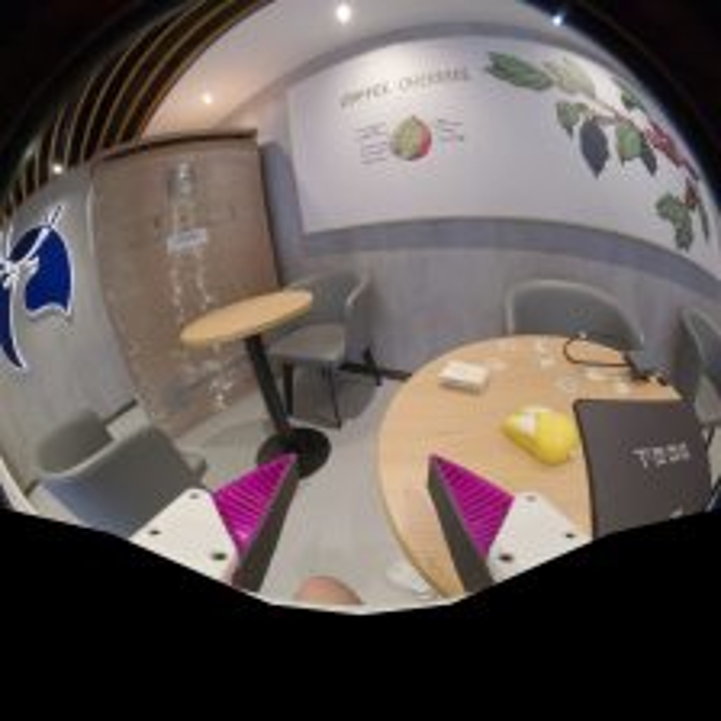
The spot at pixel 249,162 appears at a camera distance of 145.6 centimetres.
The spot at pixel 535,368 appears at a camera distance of 40.1 centimetres.
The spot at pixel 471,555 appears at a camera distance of 7.0 centimetres.
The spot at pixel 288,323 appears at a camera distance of 179.0 centimetres.
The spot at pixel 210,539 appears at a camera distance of 6.5 centimetres.
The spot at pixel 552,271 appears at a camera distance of 108.4 centimetres.
